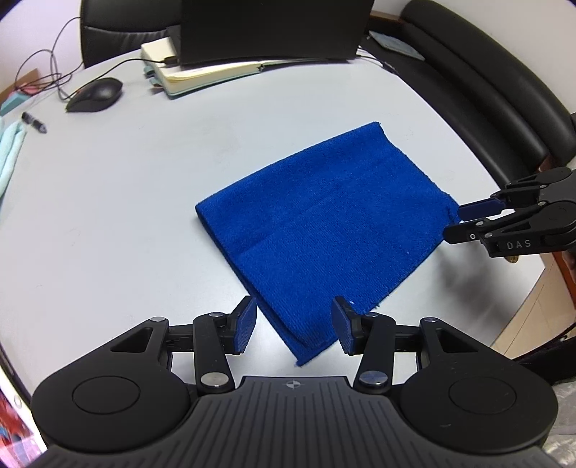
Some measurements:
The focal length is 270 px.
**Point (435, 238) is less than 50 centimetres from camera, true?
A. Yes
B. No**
A

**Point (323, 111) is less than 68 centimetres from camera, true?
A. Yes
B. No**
A

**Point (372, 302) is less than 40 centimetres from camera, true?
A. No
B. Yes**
B

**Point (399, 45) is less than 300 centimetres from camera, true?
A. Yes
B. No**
A

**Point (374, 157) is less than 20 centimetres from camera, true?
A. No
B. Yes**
A

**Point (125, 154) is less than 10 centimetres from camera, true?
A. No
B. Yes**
A

